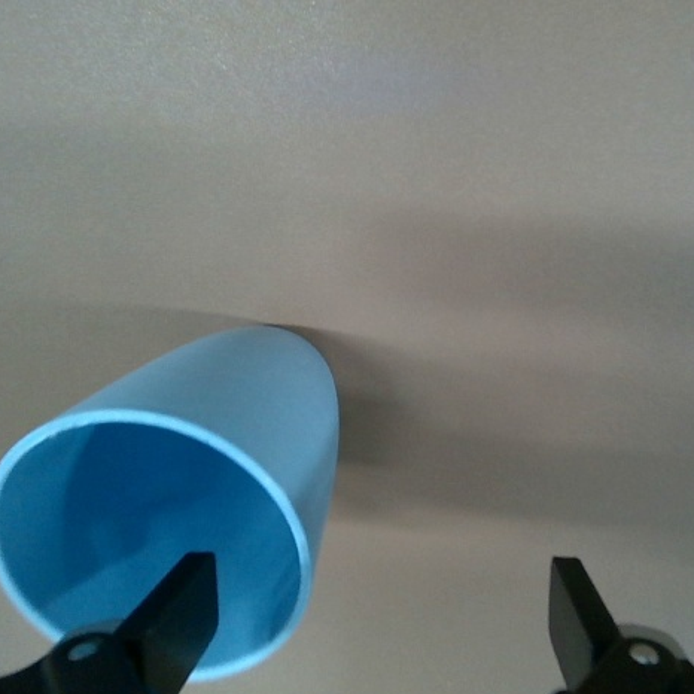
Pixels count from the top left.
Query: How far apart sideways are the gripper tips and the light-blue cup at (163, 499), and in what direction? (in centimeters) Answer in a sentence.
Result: The left-right offset of the light-blue cup at (163, 499) with respect to the end effector is 7.6 centimeters left.
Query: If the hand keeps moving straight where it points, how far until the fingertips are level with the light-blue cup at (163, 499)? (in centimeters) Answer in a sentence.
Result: Only counting the approach direction, the light-blue cup at (163, 499) is forward of the fingertip plane by 2.8 centimeters.
